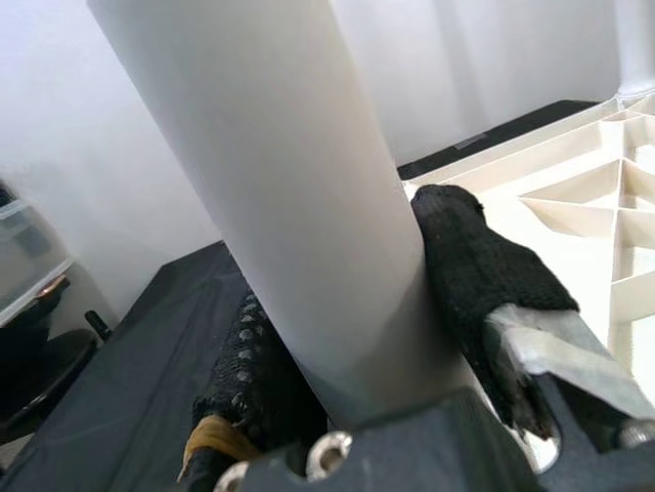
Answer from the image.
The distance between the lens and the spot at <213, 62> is 0.059 m.
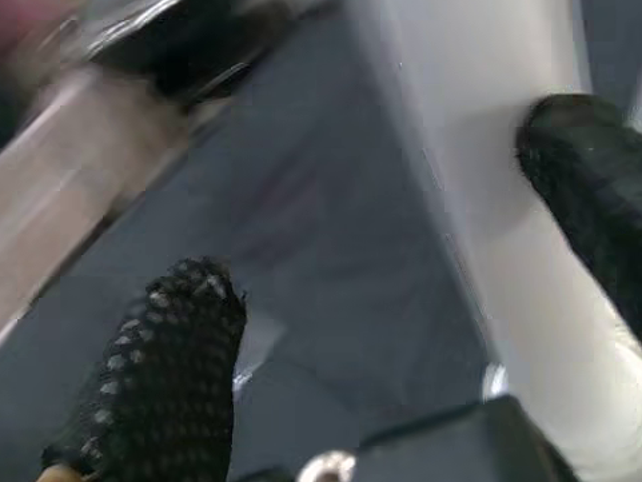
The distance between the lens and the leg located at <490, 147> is 0.101 m.
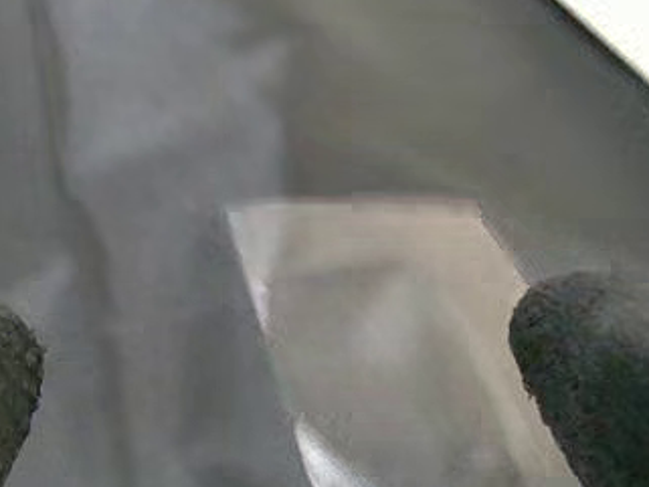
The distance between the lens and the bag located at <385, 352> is 0.163 m.
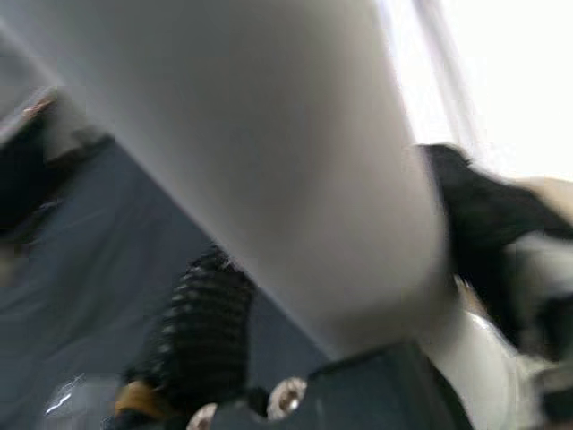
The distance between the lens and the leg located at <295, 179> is 0.058 m.
